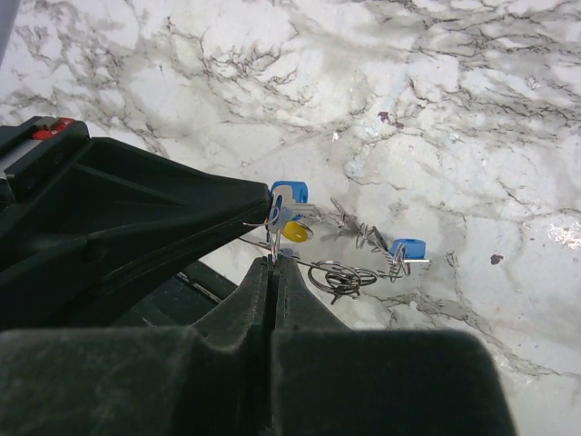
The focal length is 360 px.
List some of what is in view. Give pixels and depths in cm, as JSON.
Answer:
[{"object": "blue key", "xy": [290, 193], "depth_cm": 18.7}]

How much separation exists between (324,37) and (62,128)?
26.5 cm

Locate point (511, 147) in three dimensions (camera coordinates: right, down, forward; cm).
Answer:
(17.4, -5.8, 28.2)

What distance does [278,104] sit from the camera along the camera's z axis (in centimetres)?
34.9

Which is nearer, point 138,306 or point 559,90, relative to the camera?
point 559,90

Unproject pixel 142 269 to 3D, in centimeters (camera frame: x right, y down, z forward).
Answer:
(-5.6, 1.8, 13.2)

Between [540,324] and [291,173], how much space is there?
24.3 centimetres

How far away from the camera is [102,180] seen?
13.9cm

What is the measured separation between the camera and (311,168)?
0.337 meters

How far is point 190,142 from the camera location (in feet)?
1.259

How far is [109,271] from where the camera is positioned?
121 mm

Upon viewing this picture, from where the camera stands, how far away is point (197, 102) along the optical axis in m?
0.380

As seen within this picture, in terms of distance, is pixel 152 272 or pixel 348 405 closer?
pixel 348 405

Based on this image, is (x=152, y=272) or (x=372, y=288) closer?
(x=152, y=272)

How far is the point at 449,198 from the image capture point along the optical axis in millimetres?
297

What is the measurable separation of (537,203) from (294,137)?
21.2 cm

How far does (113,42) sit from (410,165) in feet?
1.226

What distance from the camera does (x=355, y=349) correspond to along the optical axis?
32 millimetres
